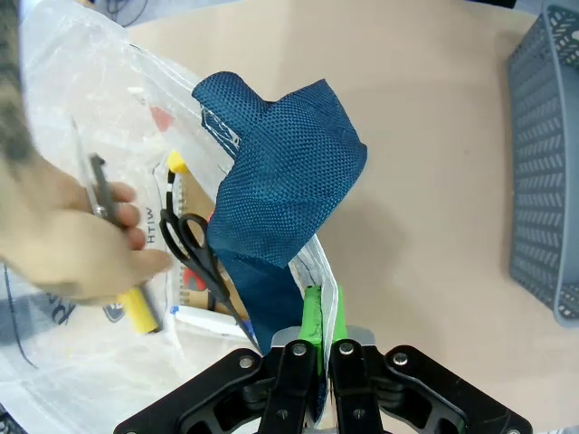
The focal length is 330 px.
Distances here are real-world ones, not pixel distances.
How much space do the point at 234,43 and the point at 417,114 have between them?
9.70 inches

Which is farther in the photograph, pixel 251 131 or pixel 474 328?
pixel 474 328

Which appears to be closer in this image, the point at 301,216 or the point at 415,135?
the point at 301,216

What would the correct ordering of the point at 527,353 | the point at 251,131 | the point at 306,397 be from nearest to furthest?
the point at 306,397, the point at 251,131, the point at 527,353

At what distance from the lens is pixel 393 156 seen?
33.9 cm

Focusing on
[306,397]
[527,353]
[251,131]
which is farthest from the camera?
[527,353]

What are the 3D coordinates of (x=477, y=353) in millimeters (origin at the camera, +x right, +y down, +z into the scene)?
(215, 152, 324)

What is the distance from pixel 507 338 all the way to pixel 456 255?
5.01 inches

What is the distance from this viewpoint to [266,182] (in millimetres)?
116

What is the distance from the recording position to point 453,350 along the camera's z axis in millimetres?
330

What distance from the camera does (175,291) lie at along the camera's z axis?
384 mm

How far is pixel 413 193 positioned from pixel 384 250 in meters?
0.069

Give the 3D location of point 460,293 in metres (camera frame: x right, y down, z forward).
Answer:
(0.185, 0.078, 0.328)

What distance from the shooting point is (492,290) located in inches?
12.59

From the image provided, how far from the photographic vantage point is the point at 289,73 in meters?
0.364

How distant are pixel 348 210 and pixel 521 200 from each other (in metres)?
0.191

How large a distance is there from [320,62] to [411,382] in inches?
14.08

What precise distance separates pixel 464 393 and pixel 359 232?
27.7cm

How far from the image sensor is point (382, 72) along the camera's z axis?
1.106 ft

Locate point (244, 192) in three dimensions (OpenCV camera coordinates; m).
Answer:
(-0.018, -0.012, 0.120)

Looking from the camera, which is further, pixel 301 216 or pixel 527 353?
pixel 527 353

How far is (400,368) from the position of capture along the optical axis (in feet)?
0.288

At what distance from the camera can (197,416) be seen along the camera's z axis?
76mm
